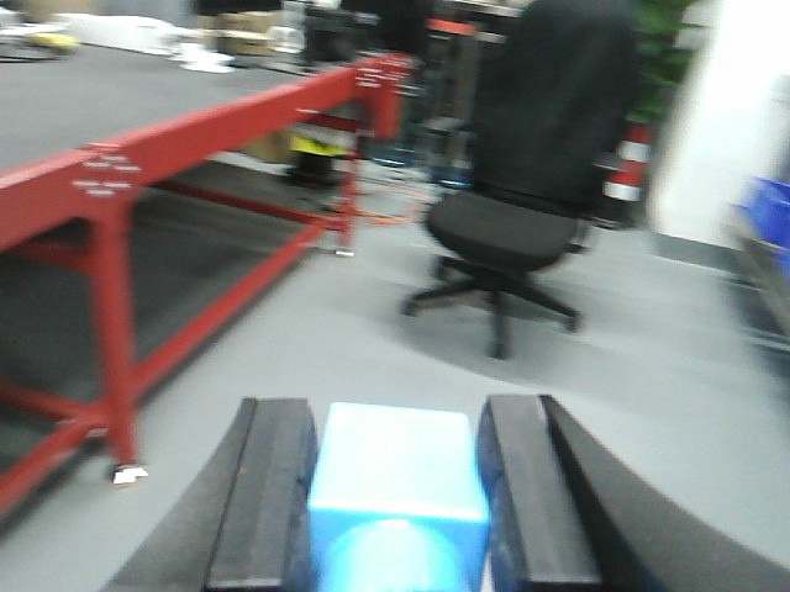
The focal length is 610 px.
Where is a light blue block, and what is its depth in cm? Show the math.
Pixel: (393, 463)
Opposite edges: (313, 484), (487, 504)
Size in pixels = √((487 − 313)² + (504 − 484)²) = 175 px
True size ≈ 2.7 cm
Distance = focal length × true size / size in pixels = 610 × 2.7 / 175 = 9.4 cm
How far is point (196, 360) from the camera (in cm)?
181.1
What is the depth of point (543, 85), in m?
2.009
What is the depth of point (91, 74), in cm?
157.6
